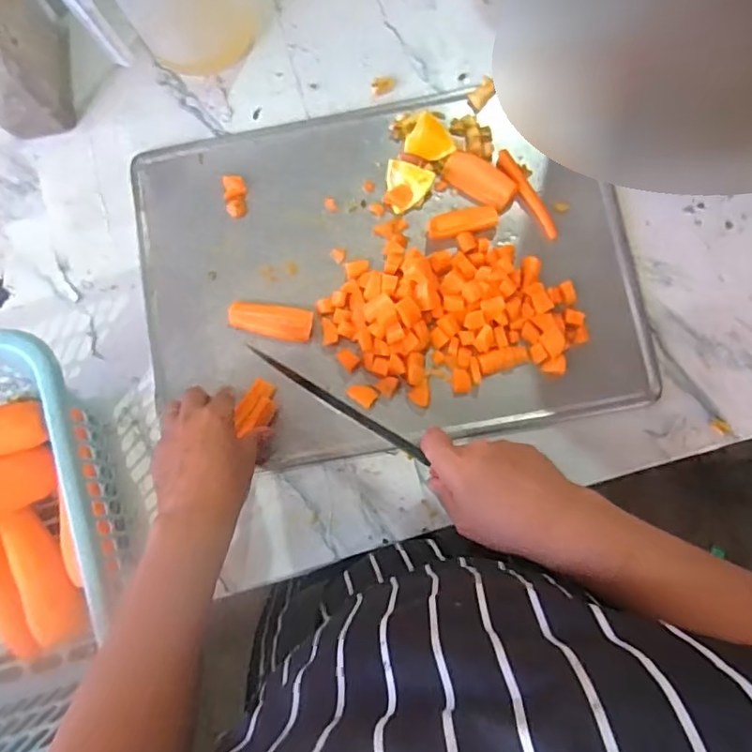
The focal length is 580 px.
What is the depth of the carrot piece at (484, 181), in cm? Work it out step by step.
Edges: (445, 159), (512, 201)
Physical size ≈ 7.5 cm
Size in the image = √((512 - 445)² + (201 - 159)²) = 79 px
Depth = focal length × physical size / size in the image = 580 × 7.5 / 79 = 55.1 cm
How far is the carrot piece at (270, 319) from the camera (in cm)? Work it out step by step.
Edges: (227, 313), (313, 328)
Physical size ≈ 8.3 cm
Size in the image = √((313 - 227)² + (328 - 313)²) = 87 px
Depth = focal length × physical size / size in the image = 580 × 8.3 / 87 = 55.3 cm
